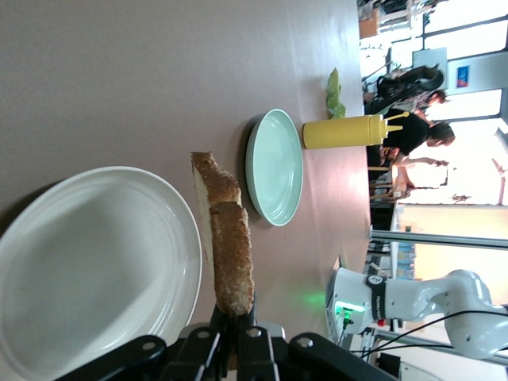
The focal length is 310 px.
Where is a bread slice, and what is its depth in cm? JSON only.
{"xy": [223, 216], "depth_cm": 13.0}
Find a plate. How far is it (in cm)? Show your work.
Location: (274, 160)
Edge pixels: (274, 109), (274, 225)
Span in the image = 225 − 109 = 116 px
Physical span ≈ 19.8 cm
Depth = focal length × physical span ÷ span in the image = 310 × 19.8 ÷ 116 = 52.9 cm
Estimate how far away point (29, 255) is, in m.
0.212
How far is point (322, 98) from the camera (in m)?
0.848
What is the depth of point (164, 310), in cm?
31.7
